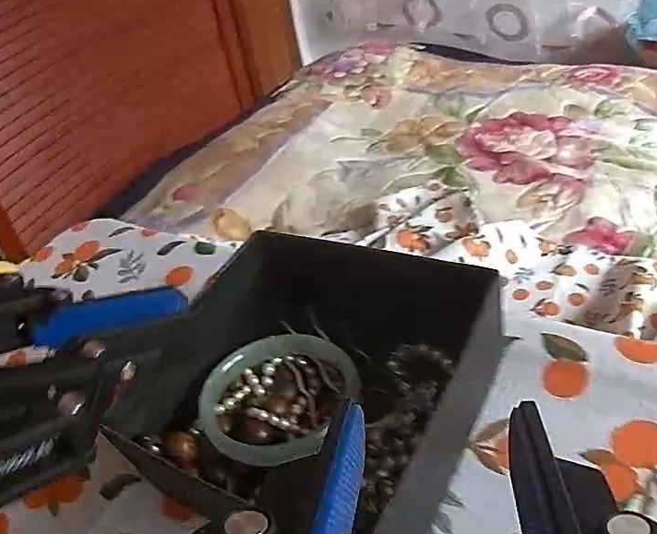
Would you say point (291, 183) or point (261, 383) is farther from the camera?
A) point (291, 183)
B) point (261, 383)

A

Check the photo: how much farther is point (135, 161) than point (205, 394)?
A) 132.1 cm
B) 87.5 cm

B

Find the depth of point (172, 211).
A) 158.5 cm
B) 52.4 cm
C) 275.8 cm
D) 91.1 cm

D

From where the camera sits, does point (477, 132) lie nearer than point (589, 374)?
A) Yes
B) No

B

